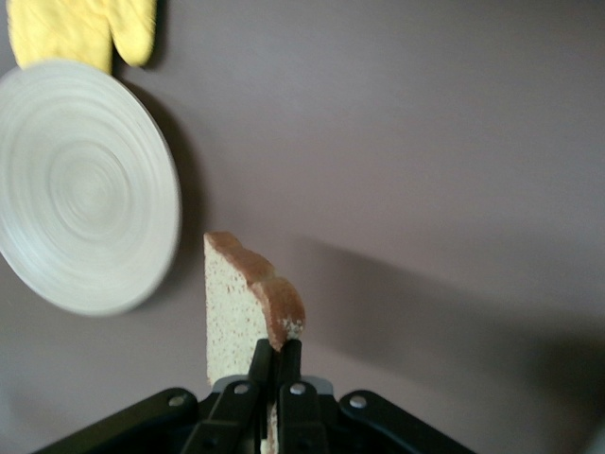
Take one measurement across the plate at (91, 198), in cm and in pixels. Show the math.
Physical size ≈ 30.6 cm
Opposite edges: (90, 66), (90, 314)
Size in the image = 314 - 66 = 248 px
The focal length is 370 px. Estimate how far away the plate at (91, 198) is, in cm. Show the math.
Distance = focal length * physical size / size in the image = 370 * 30.6 / 248 = 45.7 cm
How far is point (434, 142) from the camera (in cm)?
34.3
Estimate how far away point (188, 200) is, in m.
0.435
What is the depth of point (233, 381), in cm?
12.1
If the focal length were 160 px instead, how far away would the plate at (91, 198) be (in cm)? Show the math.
Distance = focal length * physical size / size in the image = 160 * 30.6 / 248 = 19.7 cm
